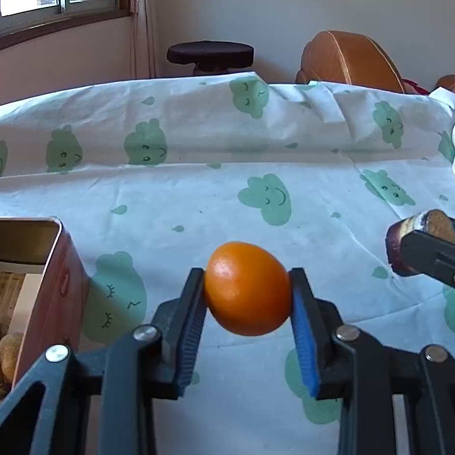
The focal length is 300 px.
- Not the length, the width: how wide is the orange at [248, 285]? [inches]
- 1.2in
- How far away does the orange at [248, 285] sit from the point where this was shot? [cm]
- 10.1cm
